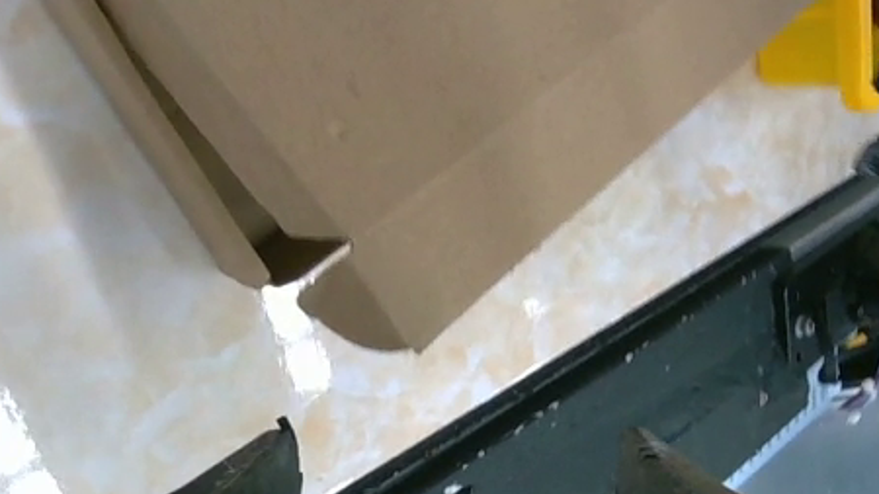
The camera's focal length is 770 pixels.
In this image, the yellow tray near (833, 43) sits on the gripper's right.
The straight-line distance between the gripper tips and the cardboard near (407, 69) is 9.2 centimetres.
For the fingertips to be even with the yellow tray, the arm must advance 26.0 centimetres.
